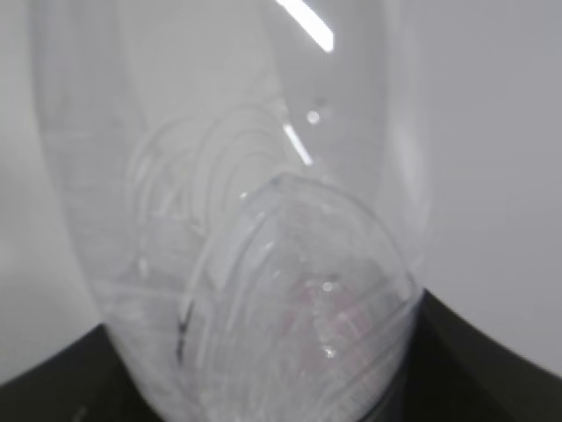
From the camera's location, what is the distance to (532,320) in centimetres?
30.4

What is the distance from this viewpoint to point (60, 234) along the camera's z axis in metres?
0.249

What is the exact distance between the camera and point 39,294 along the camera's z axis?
9.21 inches

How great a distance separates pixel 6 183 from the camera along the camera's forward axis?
0.218 meters

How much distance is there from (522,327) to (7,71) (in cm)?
35.5

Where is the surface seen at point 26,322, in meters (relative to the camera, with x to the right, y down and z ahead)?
(-0.133, 0.066, 0.225)

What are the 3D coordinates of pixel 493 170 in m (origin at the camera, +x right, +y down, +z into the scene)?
(0.149, -0.017, 0.306)

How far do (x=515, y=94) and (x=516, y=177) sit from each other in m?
0.058

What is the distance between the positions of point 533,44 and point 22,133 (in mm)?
331

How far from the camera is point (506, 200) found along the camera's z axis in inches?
11.99

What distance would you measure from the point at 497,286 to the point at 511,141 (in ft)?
0.334

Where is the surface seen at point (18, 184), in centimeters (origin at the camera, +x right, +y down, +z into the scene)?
(-13.7, -0.6, 22.4)

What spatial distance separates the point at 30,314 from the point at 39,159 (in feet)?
0.271

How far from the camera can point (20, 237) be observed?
0.225 meters

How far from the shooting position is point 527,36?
306 millimetres

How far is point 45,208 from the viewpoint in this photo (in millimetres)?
240

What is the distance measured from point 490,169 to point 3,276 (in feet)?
0.998

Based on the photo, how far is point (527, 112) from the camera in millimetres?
304
